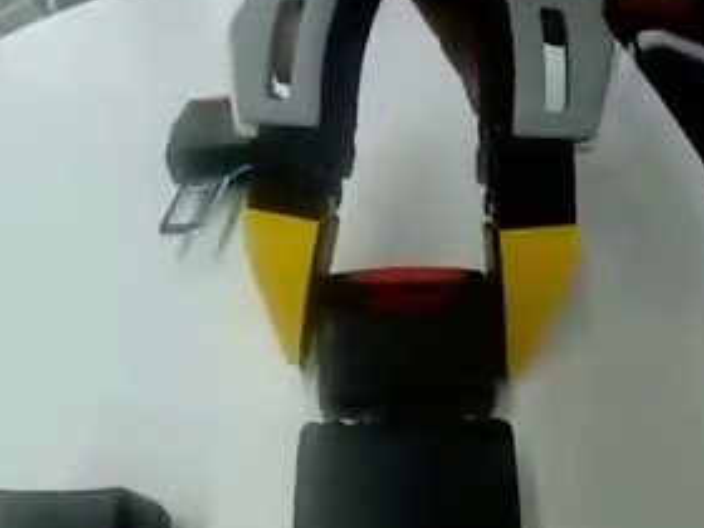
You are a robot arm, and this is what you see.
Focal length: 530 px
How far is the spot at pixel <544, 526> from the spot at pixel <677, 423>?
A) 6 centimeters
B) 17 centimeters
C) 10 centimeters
A) 6 centimeters
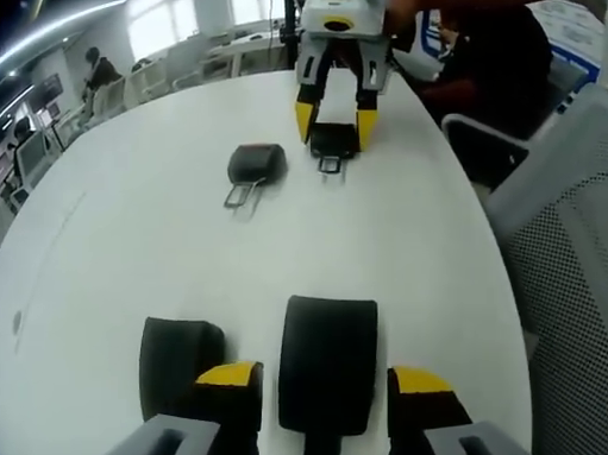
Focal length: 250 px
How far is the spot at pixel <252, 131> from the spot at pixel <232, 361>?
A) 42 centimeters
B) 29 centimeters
B) 29 centimeters
